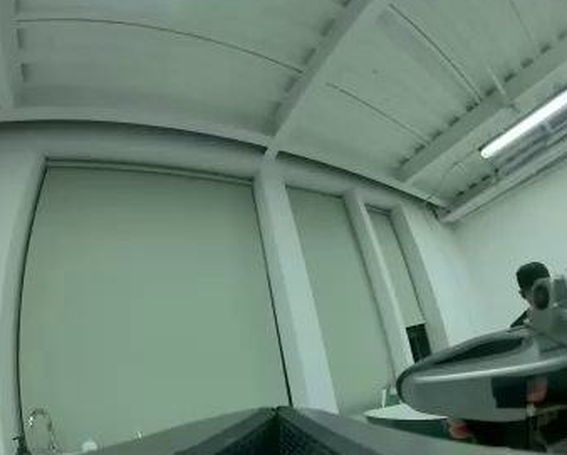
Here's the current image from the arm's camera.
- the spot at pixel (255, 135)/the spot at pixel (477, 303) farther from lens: spot at pixel (477, 303)
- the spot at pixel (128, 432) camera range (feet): 2.7
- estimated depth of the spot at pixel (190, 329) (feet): 4.2
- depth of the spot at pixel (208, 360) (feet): 4.0
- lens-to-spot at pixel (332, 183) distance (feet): 8.1
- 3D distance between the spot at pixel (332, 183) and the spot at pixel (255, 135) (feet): 3.0
